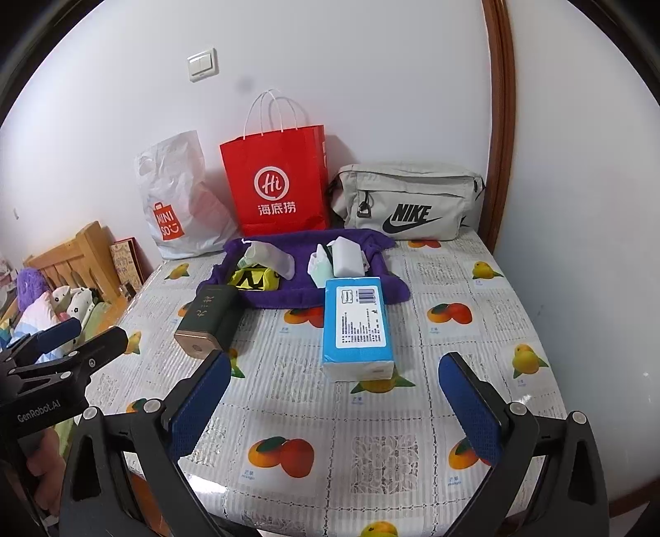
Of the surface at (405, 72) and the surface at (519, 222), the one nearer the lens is the surface at (405, 72).
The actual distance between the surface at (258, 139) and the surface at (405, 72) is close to 410 mm.
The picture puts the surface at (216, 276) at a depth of 480 mm.
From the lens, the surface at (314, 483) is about 224 mm away.
